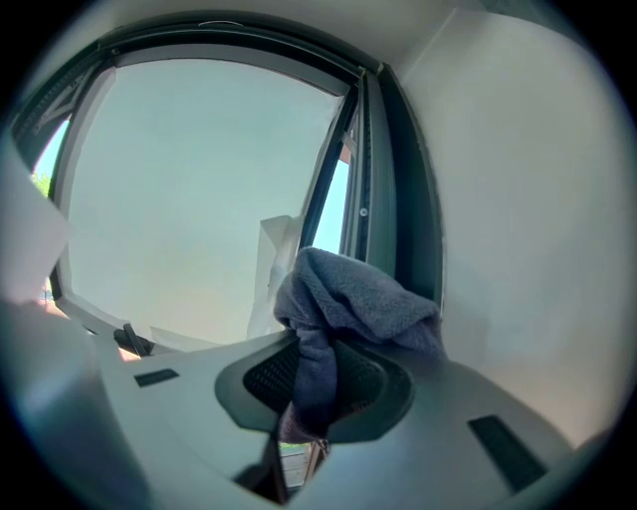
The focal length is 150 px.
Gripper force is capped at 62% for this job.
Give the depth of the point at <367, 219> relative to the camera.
0.123 metres
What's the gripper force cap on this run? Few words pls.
62% force
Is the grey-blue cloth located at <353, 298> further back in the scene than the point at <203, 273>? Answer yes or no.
no
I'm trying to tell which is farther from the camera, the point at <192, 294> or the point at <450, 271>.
the point at <192, 294>
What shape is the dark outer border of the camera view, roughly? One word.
Round
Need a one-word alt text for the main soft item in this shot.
Cloth
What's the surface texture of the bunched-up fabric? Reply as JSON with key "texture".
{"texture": "fuzzy"}
